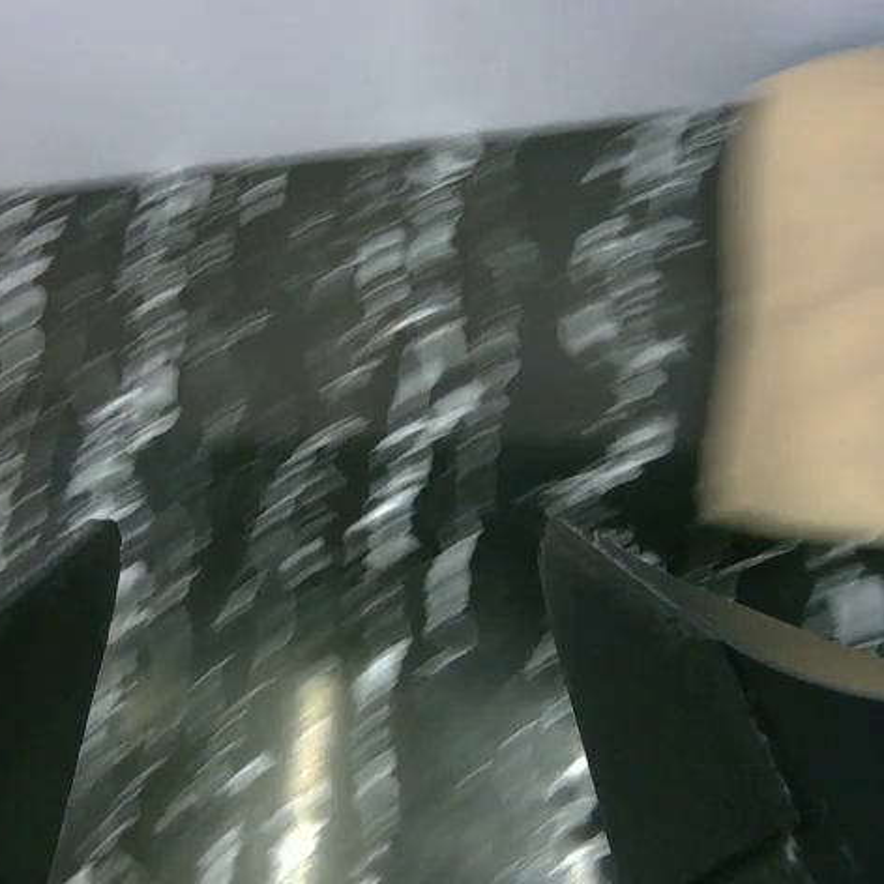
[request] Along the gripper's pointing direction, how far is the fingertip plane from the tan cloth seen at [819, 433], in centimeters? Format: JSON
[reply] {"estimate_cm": 13.5}
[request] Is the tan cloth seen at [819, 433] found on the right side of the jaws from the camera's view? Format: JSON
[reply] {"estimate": true}
